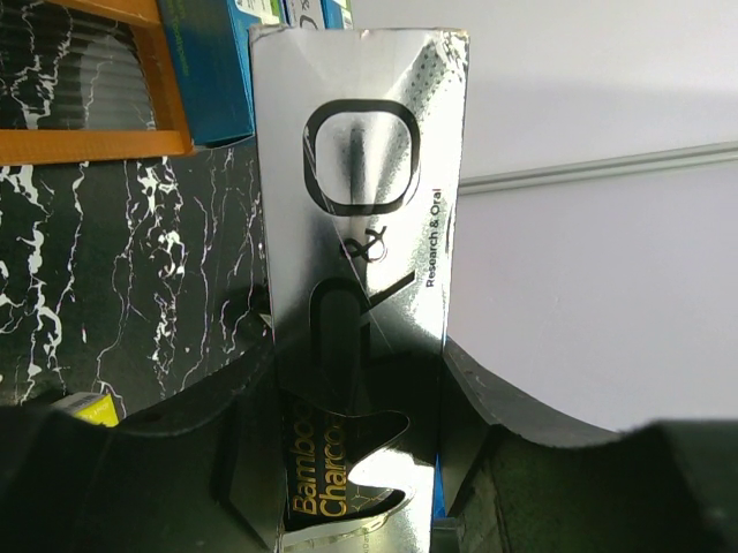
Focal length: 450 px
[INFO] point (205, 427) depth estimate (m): 0.066
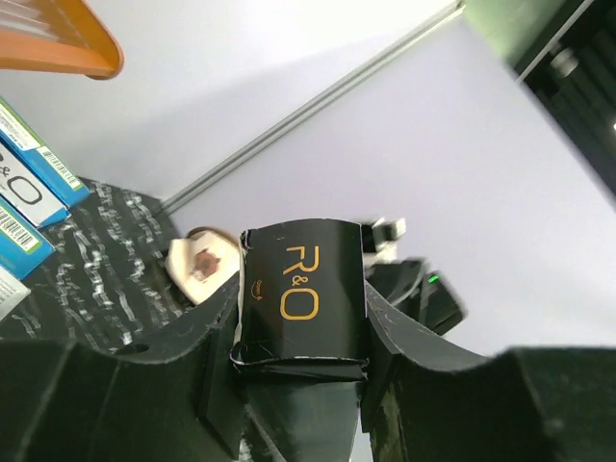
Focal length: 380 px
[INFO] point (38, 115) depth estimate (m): 0.551
